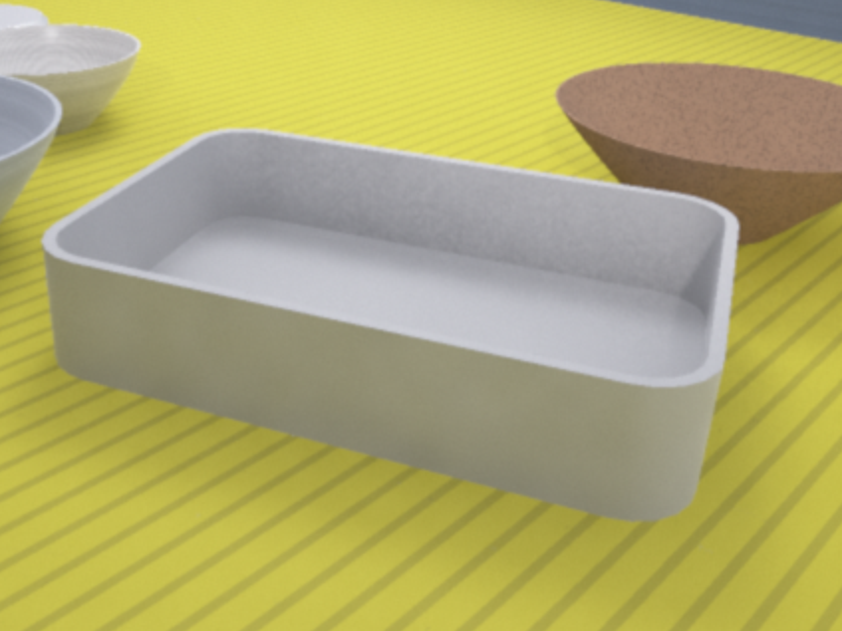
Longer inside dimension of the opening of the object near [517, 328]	0.22 meters
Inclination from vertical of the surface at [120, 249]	0°
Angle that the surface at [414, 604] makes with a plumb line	90°
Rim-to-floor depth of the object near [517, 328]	0.04 meters
